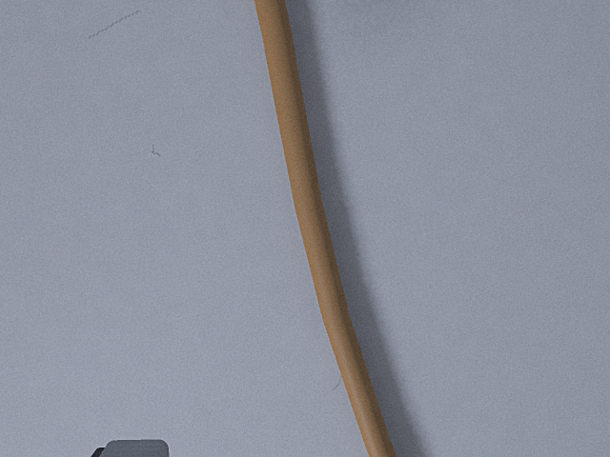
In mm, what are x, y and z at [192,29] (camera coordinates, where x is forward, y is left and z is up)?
(143, 23, 42)

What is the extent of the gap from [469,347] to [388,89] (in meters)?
0.06

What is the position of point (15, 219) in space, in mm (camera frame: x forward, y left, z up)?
(153, 64, 2)

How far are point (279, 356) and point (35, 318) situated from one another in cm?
5.6

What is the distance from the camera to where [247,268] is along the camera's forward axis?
0.15 metres

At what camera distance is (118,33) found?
0.14 metres

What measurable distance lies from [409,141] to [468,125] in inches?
0.52

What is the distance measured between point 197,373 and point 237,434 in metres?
0.02

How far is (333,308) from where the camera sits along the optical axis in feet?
0.49

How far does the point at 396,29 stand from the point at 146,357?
3.63 inches

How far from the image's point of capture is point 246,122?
0.15m

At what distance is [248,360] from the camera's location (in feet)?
0.52

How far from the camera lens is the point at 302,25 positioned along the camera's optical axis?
0.14 metres

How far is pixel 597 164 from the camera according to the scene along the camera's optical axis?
5.84 inches

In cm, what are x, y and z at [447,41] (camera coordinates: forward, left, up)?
(14.3, -3.0, 3.9)

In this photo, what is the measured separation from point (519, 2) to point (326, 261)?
0.07m

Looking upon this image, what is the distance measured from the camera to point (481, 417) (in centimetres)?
16.2

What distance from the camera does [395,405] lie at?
161 mm
